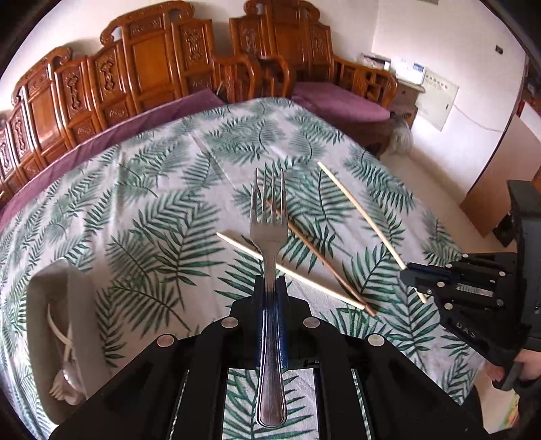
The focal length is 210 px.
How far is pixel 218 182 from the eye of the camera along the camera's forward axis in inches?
12.35

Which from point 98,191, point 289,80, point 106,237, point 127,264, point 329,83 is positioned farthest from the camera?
point 329,83

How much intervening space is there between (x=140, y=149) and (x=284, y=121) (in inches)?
13.67

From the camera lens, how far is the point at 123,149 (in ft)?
1.271

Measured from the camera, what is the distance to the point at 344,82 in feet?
3.475

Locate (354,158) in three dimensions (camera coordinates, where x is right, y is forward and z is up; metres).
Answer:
(0.166, 0.371, 0.142)

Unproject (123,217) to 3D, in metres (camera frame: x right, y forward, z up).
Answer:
(-0.231, 0.268, 0.020)

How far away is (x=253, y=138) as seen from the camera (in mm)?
394

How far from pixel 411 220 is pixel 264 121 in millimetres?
383

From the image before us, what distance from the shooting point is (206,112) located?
1.567 feet

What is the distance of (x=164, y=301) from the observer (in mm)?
202

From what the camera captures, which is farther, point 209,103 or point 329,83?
point 329,83

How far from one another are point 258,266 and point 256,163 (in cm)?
19.2

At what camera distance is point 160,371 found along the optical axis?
0.050 meters

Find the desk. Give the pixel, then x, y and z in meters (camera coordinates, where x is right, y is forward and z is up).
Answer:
[135, 203], at (-0.219, 0.285, 0.044)

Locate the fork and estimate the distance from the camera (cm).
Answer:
(268,235), 14.5 cm

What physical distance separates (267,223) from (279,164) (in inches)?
8.82

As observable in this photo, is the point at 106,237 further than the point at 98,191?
No

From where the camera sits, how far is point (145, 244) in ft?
0.795
